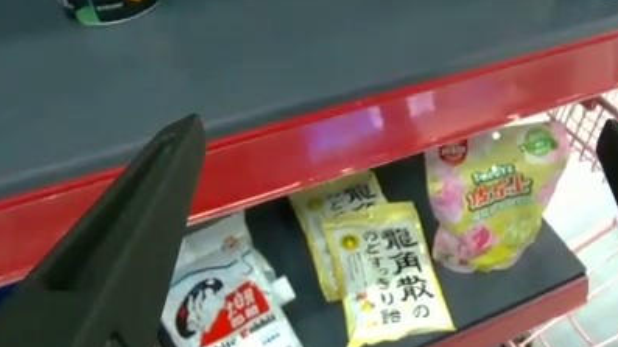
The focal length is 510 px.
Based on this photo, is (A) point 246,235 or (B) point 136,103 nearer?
(B) point 136,103

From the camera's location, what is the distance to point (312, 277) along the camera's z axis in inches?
26.62

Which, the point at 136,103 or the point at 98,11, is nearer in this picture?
the point at 136,103

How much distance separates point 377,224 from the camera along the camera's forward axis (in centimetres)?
69.8

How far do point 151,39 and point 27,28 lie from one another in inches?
3.63

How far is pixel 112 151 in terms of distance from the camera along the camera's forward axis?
26.3cm

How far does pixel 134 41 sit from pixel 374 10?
0.156 metres

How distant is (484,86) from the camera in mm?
298

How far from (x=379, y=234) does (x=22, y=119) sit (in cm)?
48.1

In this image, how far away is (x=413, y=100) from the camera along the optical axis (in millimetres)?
287

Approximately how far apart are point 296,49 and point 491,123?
0.130m

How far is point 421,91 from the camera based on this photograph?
28.7 centimetres

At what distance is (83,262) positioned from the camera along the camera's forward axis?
0.294 feet

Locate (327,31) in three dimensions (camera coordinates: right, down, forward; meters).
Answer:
(0.012, -0.090, 0.323)

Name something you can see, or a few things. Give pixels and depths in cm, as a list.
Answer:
- shelf (335,10): 34.1 cm

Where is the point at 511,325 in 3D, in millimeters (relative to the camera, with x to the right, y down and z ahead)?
(261, 197, 640)

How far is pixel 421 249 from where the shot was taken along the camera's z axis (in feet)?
2.199

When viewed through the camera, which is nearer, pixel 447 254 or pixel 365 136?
pixel 365 136
